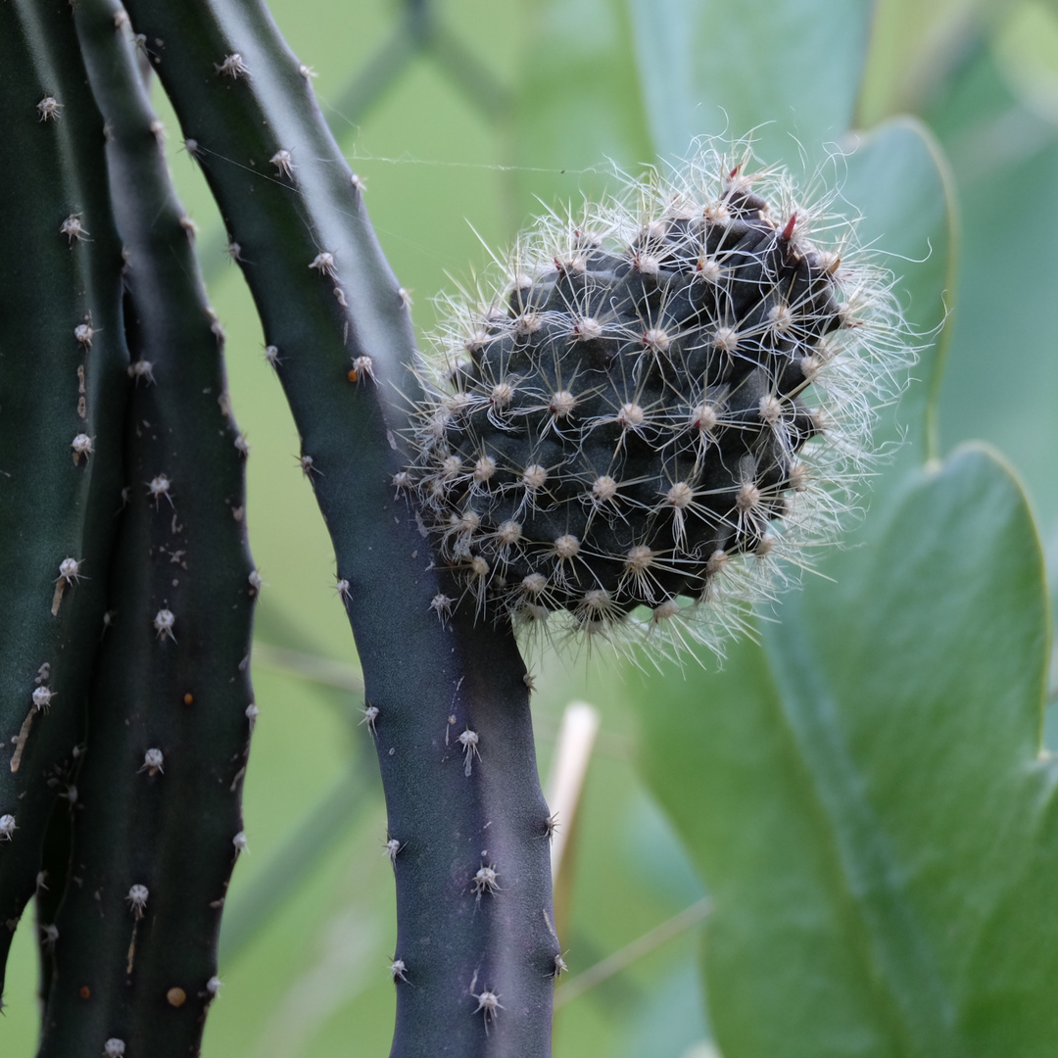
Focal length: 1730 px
Operator: Please report the distance between the lens and the cactus fruit located at (651, 407). Measure in mm. Tell me briefly.
Robot: Estimated at 180 millimeters.
Operator: Please report the distance between the lens and the spot at (456, 763). Measure in mm. Tell me briefly.
Robot: Estimated at 185 millimeters.
Operator: Please report the distance between the lens and the spot at (531, 406). Measure in mm. Tell me briefly.
Robot: Estimated at 183 millimeters.
Operator: Please report the distance between the lens and the spot at (86, 358). Measure in mm. Tell me briefly.
Robot: Estimated at 196 millimeters.
